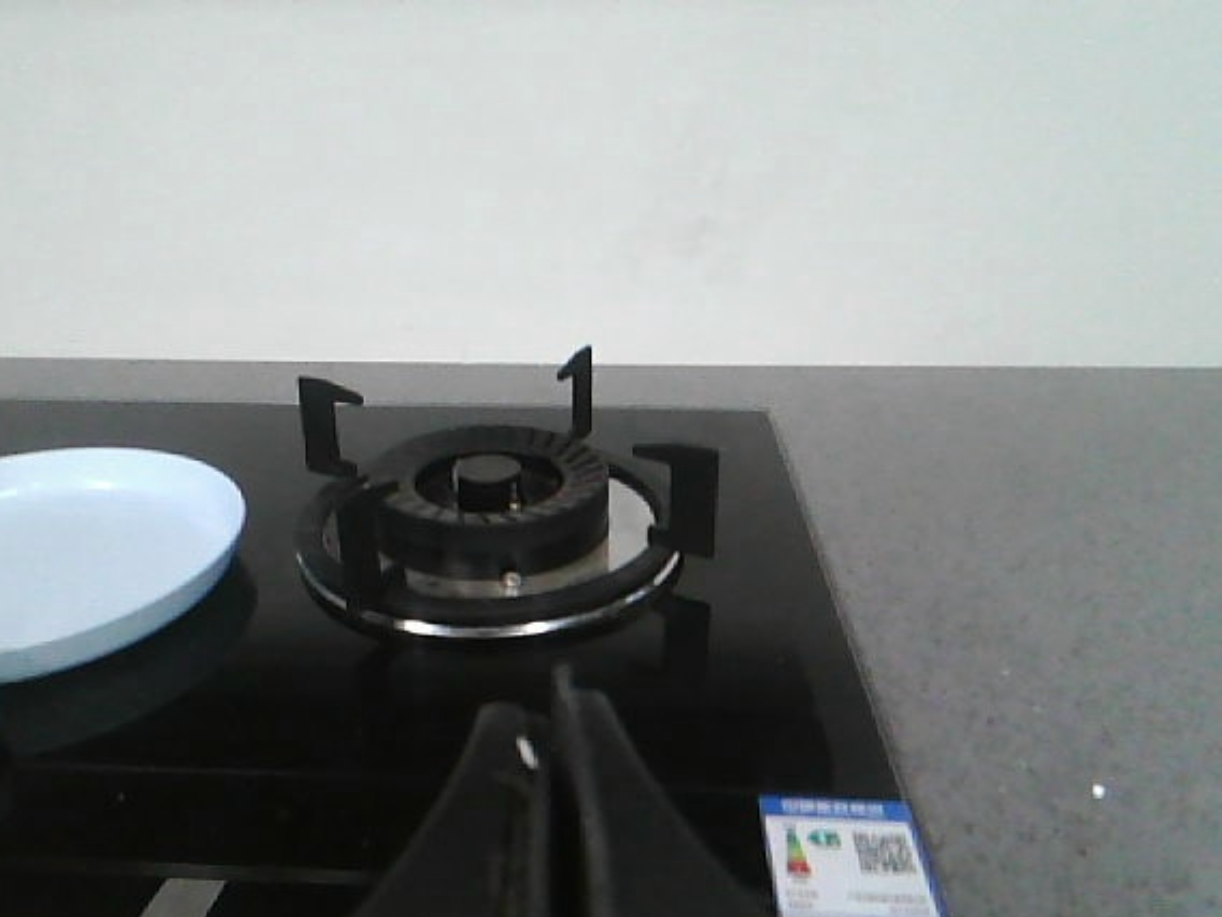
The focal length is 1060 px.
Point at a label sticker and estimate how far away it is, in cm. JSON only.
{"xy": [861, 905], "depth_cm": 29.3}
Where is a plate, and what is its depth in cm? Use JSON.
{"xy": [63, 554], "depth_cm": 47.6}
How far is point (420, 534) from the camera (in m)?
0.442
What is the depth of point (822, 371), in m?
0.725
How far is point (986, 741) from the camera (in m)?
0.369
